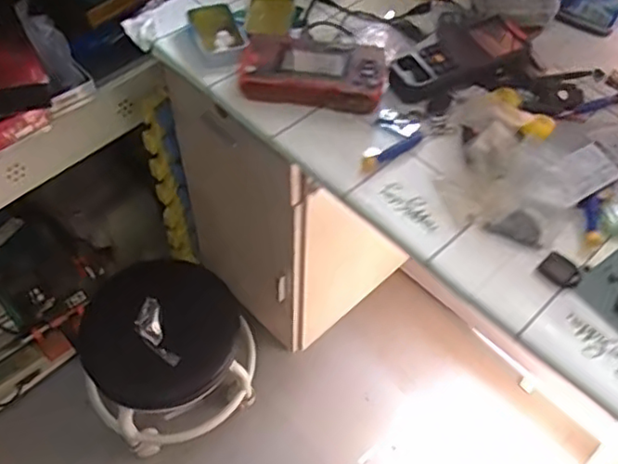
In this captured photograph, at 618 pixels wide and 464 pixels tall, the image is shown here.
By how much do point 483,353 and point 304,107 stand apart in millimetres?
811

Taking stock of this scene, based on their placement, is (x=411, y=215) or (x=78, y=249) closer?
(x=411, y=215)

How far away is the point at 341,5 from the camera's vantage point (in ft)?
2.98

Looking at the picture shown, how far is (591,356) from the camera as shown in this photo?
0.58 metres

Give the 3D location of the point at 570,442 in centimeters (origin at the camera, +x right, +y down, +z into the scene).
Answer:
(50.7, 40.8, 121.6)

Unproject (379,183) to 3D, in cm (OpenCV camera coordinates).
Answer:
(7.9, -5.4, 69.7)

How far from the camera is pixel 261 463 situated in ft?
4.06

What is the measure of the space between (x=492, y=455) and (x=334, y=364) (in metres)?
0.36

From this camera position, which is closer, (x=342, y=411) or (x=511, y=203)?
(x=511, y=203)

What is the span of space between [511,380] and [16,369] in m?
1.00

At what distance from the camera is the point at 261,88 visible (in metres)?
0.74

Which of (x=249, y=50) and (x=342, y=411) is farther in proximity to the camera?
(x=342, y=411)

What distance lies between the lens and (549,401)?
1.27m

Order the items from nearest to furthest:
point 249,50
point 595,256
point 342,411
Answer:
point 595,256 → point 249,50 → point 342,411

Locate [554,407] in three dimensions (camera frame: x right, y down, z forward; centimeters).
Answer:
(49.3, 35.3, 125.8)

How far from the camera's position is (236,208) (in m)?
1.21

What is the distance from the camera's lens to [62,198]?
4.073ft

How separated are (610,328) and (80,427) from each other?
1015 mm

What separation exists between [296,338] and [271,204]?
25.9 cm

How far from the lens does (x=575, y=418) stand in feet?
4.06

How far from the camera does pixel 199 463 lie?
1.22 m

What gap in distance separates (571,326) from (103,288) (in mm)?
905

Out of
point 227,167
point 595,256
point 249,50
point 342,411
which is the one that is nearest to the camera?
point 595,256
